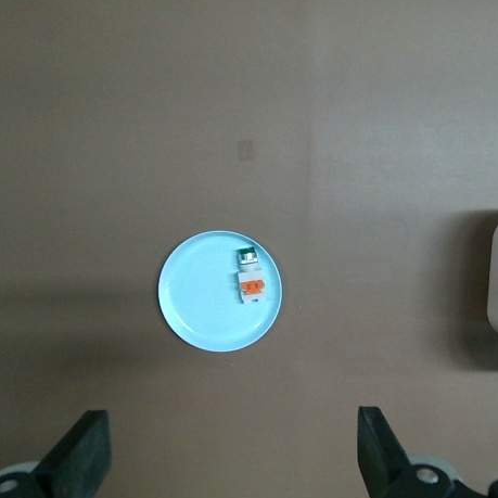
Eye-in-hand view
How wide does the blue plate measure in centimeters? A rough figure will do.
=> 19
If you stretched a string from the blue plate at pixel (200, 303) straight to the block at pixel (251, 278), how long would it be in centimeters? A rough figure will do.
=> 9
